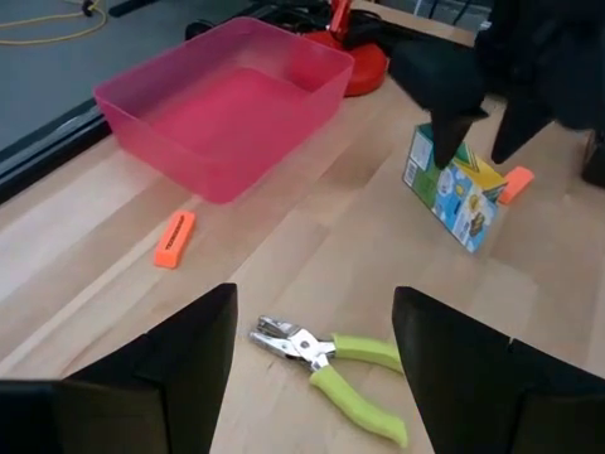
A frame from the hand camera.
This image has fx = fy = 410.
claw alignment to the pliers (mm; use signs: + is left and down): 10, 128
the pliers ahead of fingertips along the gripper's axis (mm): 174
